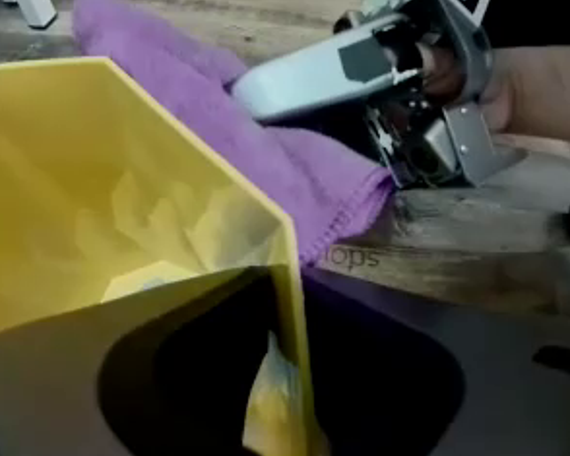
Tell me how far into the scene the surface at (474, 220) sits, measured from the camera. Give it in metres. No need to be exact. Estimated at 0.42 m.
What's the front-to-back distance from the surface at (365, 33) to the surface at (539, 148), relative to the camera? Give it in metres. No need to be exact. Depth difference is 0.37 m.
The surface at (239, 32) or the surface at (413, 167): which one is farther away from the camera? The more distant is the surface at (239, 32).
How far apart are the surface at (413, 167) and the surface at (239, 32) in real space, point to point? Give it in metres. No need to be exact. I'd say 0.48 m.
